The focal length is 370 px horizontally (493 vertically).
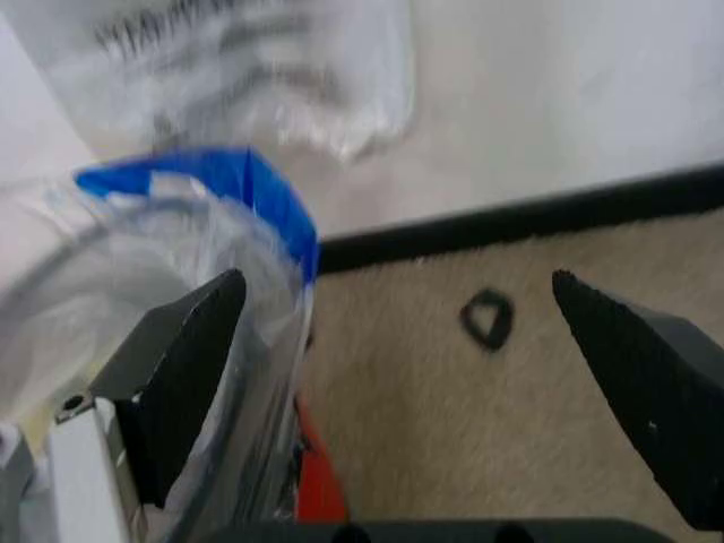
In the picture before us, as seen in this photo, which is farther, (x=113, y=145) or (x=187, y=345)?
(x=113, y=145)

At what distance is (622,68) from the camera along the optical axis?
367 mm

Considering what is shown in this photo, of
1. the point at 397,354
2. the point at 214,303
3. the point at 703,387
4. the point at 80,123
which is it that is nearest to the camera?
the point at 703,387

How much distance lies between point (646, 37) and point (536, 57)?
0.101 meters

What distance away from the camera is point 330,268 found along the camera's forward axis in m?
0.547

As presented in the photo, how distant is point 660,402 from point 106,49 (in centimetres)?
41.2

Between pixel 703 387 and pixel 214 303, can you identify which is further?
pixel 214 303

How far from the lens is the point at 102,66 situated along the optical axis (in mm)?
324

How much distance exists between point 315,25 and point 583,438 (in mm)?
378

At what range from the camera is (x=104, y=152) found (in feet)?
1.166

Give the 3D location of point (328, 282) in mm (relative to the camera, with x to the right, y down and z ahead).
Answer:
(-44, 8, 547)

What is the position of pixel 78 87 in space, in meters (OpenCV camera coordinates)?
(-0.251, -0.126, 0.326)

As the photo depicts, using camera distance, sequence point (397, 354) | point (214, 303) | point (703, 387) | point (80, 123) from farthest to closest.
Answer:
point (397, 354) > point (80, 123) > point (214, 303) > point (703, 387)

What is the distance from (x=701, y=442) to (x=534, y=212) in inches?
17.10

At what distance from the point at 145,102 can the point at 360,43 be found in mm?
210

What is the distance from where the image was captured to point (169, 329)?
0.086 metres

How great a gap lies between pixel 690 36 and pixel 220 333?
47.1 cm

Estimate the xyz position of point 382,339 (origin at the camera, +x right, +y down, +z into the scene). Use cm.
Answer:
(3.2, 6.3, 47.8)

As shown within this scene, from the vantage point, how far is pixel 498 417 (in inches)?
15.17

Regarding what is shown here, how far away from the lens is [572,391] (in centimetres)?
37.7

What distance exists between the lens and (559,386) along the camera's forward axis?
1.261ft

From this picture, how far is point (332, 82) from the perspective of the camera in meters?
0.328

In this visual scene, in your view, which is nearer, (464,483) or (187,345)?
(187,345)
